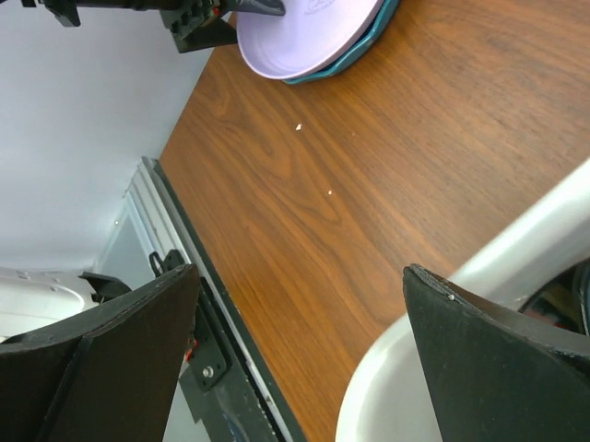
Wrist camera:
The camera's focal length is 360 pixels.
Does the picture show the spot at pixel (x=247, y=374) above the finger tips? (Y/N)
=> N
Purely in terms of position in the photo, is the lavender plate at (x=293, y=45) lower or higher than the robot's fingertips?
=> higher
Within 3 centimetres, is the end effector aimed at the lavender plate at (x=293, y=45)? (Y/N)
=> N
